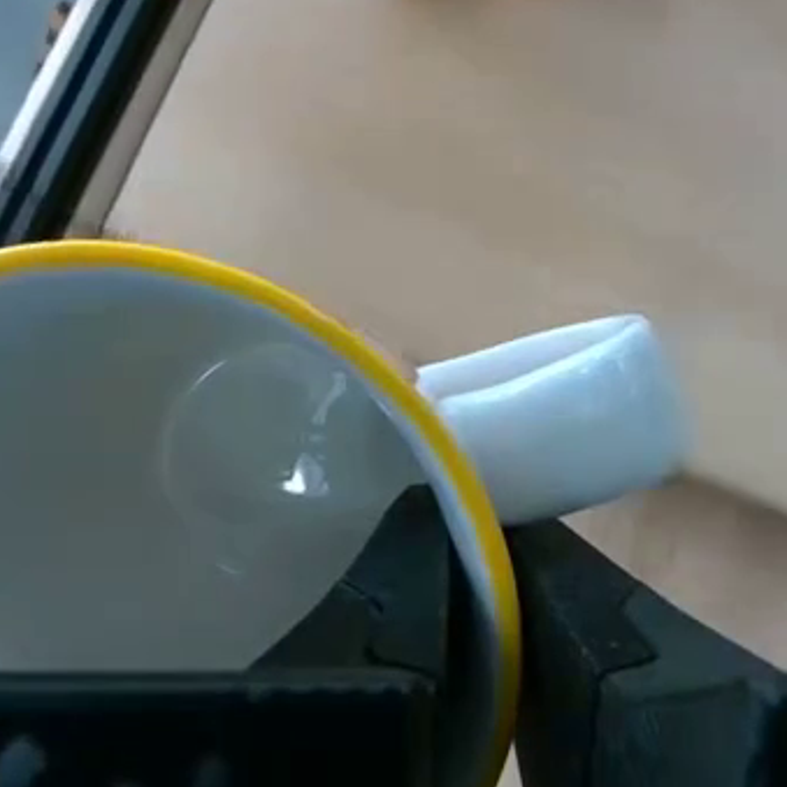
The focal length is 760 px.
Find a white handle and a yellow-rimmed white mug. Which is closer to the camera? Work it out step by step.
White handle: pixel (558, 407), depth ≈ 9.4 cm
Yellow-rimmed white mug: pixel (73, 458), depth ≈ 11.4 cm
Compare the depths: 9.4 < 11.4
Answer: white handle
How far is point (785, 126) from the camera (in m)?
0.227
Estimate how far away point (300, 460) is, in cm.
11.8
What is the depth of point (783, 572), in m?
0.249
